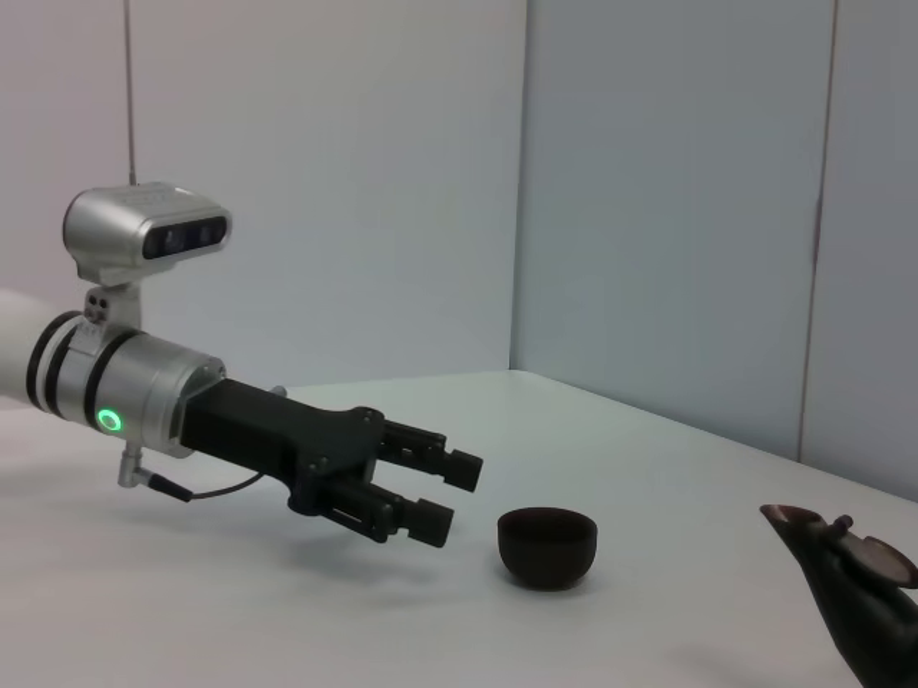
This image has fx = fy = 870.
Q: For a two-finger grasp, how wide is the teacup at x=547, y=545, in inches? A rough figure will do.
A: It's about 2 inches across.
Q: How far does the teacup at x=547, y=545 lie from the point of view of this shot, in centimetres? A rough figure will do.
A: The teacup at x=547, y=545 sits about 42 centimetres away.
